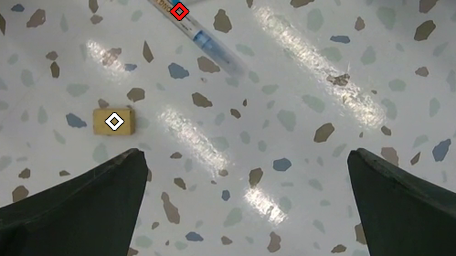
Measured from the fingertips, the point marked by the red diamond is 19cm away.
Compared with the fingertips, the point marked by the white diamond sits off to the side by 11cm to the left.
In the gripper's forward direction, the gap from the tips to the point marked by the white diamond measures 11cm.
